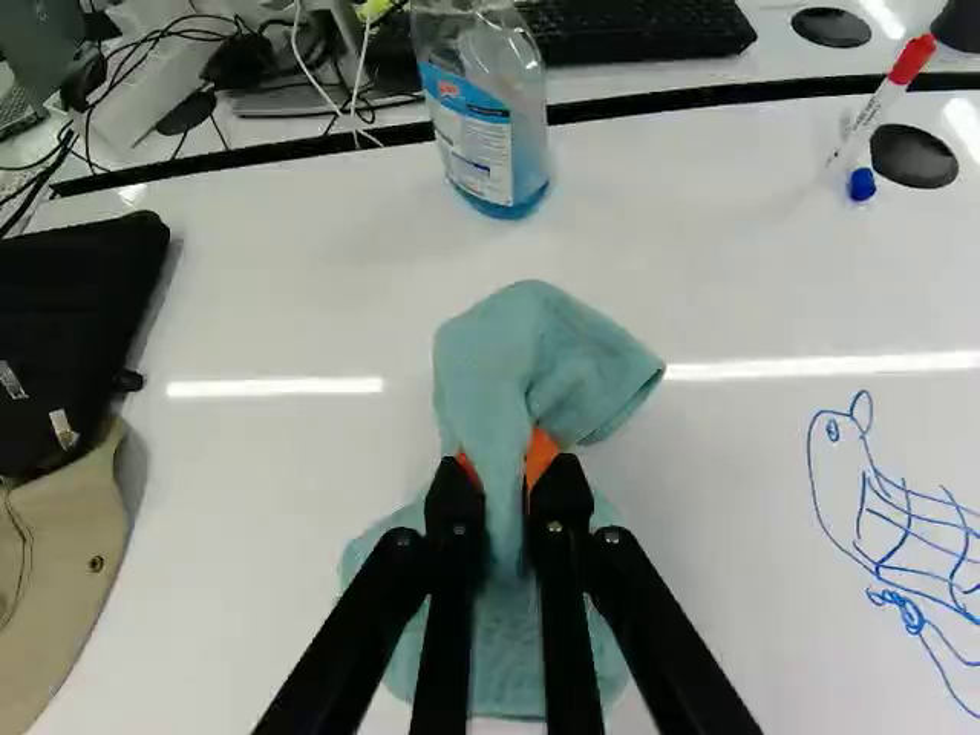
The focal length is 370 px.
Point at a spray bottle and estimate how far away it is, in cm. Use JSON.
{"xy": [489, 114], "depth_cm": 26.7}
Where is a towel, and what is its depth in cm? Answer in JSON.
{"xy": [529, 351], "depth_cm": 14.4}
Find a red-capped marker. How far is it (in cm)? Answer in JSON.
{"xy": [888, 94], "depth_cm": 25.9}
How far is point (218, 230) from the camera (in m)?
0.40
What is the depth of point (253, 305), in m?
0.35
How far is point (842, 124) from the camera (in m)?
0.36
